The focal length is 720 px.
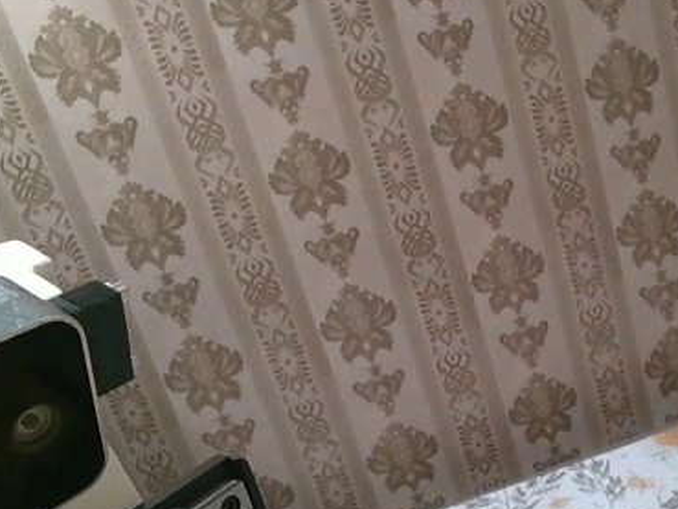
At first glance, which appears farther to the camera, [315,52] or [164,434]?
[164,434]

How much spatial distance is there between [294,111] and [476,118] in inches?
6.03

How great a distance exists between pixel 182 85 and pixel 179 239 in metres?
0.123

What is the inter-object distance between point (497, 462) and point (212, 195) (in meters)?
0.359

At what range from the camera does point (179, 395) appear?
642 millimetres

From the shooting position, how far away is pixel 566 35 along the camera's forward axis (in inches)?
24.09

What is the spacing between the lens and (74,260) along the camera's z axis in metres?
0.620

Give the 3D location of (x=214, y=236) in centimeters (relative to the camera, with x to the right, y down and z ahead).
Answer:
(-10.3, -1.4, 62.3)

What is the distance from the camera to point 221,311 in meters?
0.633

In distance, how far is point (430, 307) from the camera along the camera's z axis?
64.2 centimetres

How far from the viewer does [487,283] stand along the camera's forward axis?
2.105ft

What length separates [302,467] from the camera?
658mm

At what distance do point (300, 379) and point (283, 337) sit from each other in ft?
0.137

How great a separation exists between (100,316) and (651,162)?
59.1 centimetres

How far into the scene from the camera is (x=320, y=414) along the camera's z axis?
0.652 m

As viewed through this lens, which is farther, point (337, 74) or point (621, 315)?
point (621, 315)

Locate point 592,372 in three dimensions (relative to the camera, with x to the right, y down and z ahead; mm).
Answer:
(243, 112, 660)

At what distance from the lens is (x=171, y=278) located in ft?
2.056

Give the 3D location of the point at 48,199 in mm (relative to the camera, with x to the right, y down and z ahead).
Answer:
(-229, -42, 613)

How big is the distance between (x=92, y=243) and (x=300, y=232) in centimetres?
16.8
